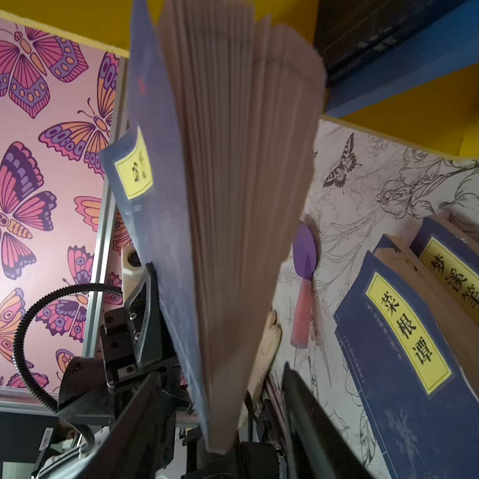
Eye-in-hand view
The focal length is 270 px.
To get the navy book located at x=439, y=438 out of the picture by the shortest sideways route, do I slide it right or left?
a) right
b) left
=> a
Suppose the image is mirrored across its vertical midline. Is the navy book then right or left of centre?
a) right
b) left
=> b
